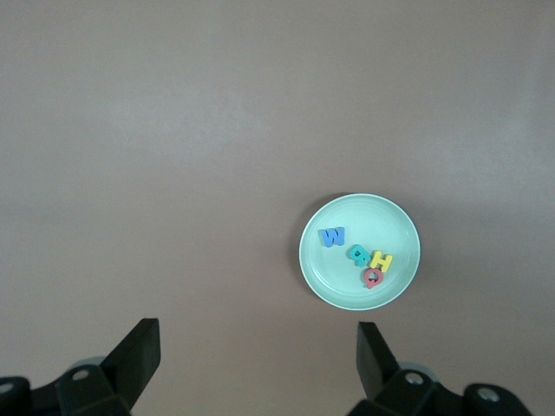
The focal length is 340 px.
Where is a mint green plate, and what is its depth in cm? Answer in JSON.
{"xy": [375, 223], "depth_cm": 57.0}
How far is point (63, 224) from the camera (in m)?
0.592
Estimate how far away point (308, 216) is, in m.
0.578
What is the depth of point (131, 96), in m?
0.557
